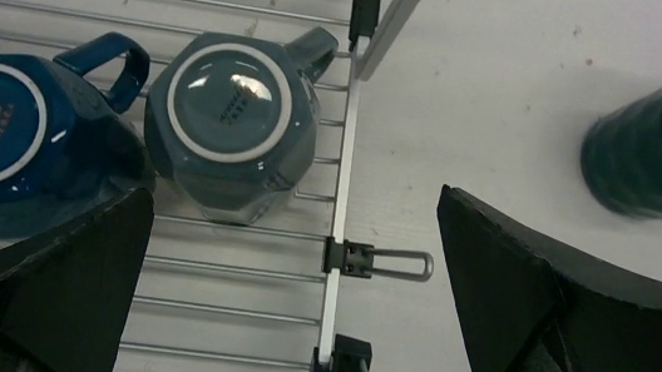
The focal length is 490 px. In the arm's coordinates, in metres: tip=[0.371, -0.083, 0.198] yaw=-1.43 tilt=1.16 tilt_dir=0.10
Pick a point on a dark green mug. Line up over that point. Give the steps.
Dark green mug: pixel (645, 157)
Where the gripper would land: (273, 268)
Offset right in the image ≈ 0.224 m
Offset up in the image ≈ 0.062 m
Image right, in the arm's axes = (cos(yaw), sin(yaw)) = (cos(-1.43), sin(-1.43)) = (0.140, -0.990)
Image up, in the arm's axes = (-sin(yaw), cos(yaw)) = (0.990, 0.140)
Move = offset right · image right + offset up · image up = 0.224 · (0.140, -0.990) + 0.062 · (0.990, 0.140) = (0.093, -0.213) m
New position = tip + move = (0.371, -0.083) + (0.093, -0.213) = (0.464, -0.296) m
Length of the move = √(0.093² + (-0.213)²) = 0.232 m
Lined up to begin with (within 0.02 m)? 0.232 ≥ 0.02, so no
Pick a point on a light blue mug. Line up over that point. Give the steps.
Light blue mug: pixel (232, 104)
Where the gripper would land: (273, 268)
Offset right in the image ≈ -0.021 m
Offset up in the image ≈ 0.049 m
Image right, in the arm's axes = (cos(yaw), sin(yaw)) = (cos(-1.43), sin(-1.43)) = (0.140, -0.990)
Image up, in the arm's axes = (-sin(yaw), cos(yaw)) = (0.990, 0.140)
Move = offset right · image right + offset up · image up = -0.021 · (0.140, -0.990) + 0.049 · (0.990, 0.140) = (0.046, 0.028) m
New position = tip + move = (0.371, -0.083) + (0.046, 0.028) = (0.417, -0.055) m
Length of the move = √(0.046² + 0.028²) = 0.054 m
Lined up to begin with (within 0.02 m)? 0.054 ≥ 0.02, so no
